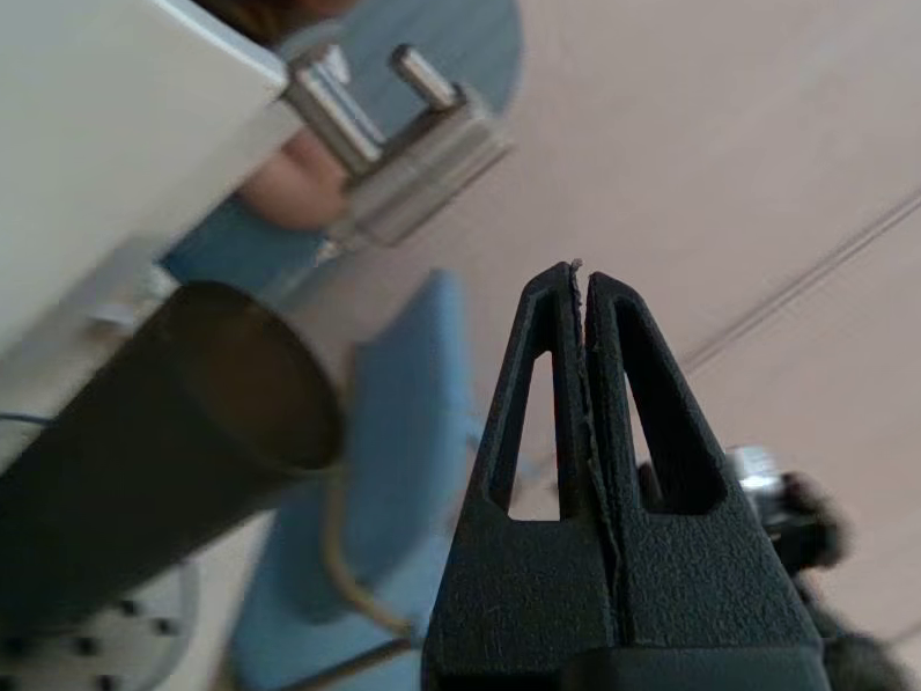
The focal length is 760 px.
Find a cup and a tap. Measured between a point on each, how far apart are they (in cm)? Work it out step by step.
Cup: pixel (145, 454), depth ≈ 23.2 cm
Tap: pixel (410, 159), depth ≈ 22.2 cm
Gap in the image plane ≈ 12.1 cm
Depth gap = 23.2 - 22.2 = 1.0 cm
Straight-line distance = √(gap in the image plane² + depth gap²) = √(12.1² + 1.0²) = 12.1 cm
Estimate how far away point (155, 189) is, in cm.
20.0
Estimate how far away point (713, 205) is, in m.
0.982
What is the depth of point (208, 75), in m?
0.181
